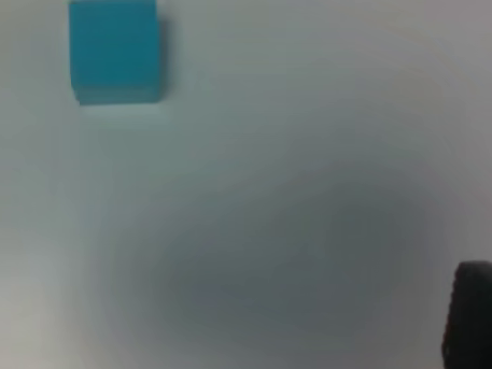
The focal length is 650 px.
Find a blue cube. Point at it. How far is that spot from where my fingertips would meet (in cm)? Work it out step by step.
Where the fingertips would meet: pixel (164, 306), depth ≈ 12.0 cm
Blue cube: pixel (113, 31), depth ≈ 30.0 cm
Ahead = object depth − fingertip depth = 30.0 − 12.0 = 18.0 cm
Right of the fingertips ≈ -2.0 cm
Down from the fingertips ≈ -8.1 cm
Total distance = √(ahead² + right² + down²) = √(18.0² + (-2.0)² + (-8.1)²) = 19.8 cm
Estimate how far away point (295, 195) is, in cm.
33.5
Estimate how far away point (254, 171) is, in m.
0.34
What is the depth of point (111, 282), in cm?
32.3
